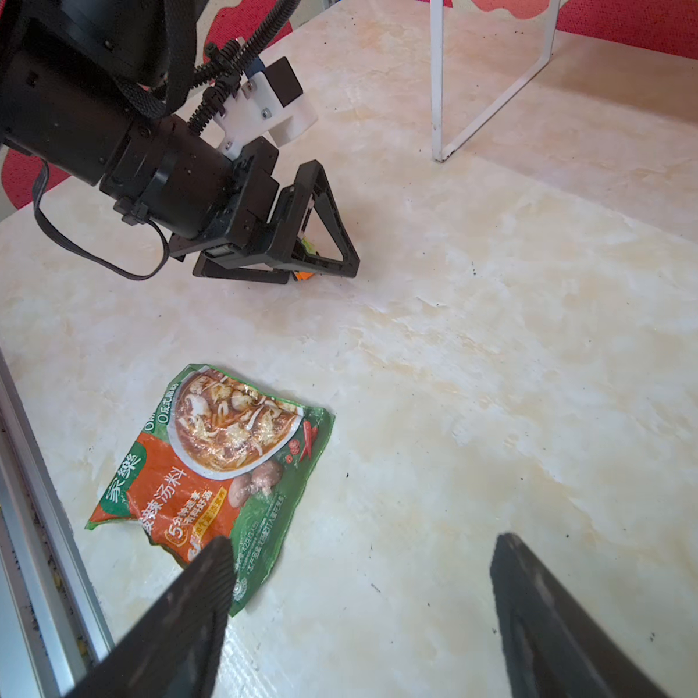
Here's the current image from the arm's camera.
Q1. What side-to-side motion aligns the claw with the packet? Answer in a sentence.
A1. With respect to the gripper tips, the lateral displacement of the packet is 9.7 centimetres left.

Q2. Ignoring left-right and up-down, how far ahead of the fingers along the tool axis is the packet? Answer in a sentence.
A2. Along where the gripper points, the separation between its tips and the packet is 13.7 centimetres.

